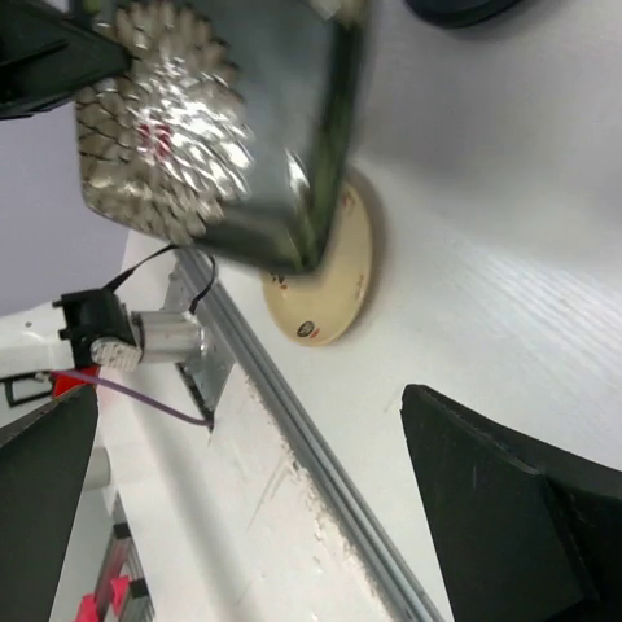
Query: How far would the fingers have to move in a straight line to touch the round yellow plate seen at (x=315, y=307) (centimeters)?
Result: 30.4 centimeters
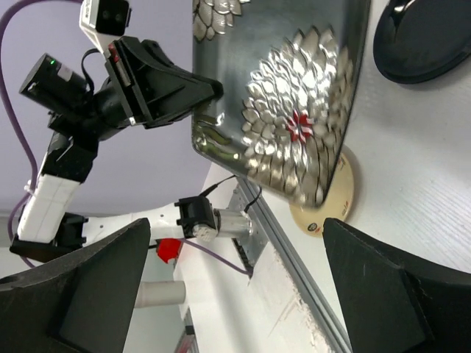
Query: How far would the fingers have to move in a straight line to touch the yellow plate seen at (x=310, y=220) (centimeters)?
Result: 36.5 centimeters
